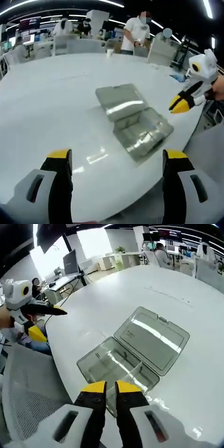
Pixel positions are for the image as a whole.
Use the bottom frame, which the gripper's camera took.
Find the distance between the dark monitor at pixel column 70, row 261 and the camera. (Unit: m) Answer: 0.65 m.
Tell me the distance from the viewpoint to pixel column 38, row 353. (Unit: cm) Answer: 27 cm.
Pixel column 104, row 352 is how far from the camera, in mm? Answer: 277 mm.
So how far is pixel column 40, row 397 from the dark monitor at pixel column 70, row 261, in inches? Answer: 39 in.
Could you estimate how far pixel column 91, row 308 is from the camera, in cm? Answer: 46 cm.
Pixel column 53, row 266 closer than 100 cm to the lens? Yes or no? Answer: No.
